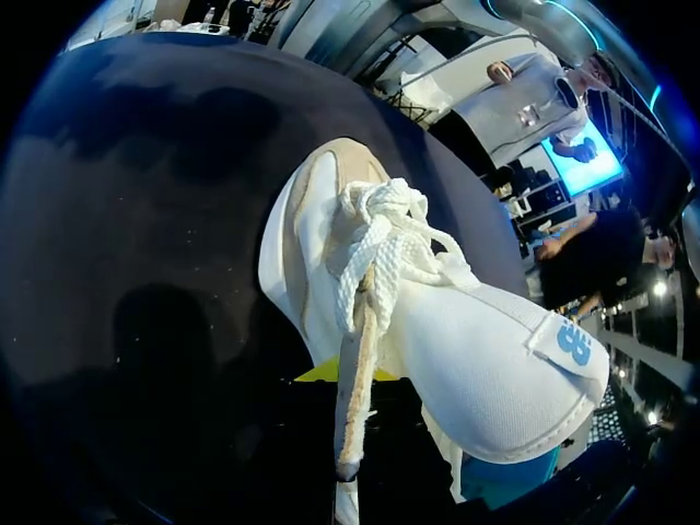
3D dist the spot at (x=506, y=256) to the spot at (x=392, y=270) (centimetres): 61
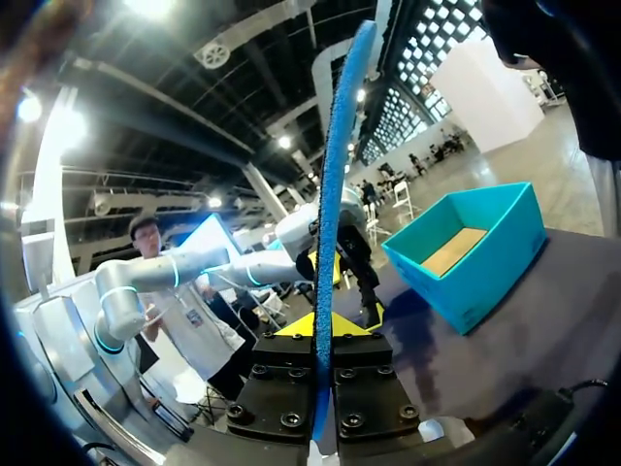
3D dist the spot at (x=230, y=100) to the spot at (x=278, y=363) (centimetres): 580
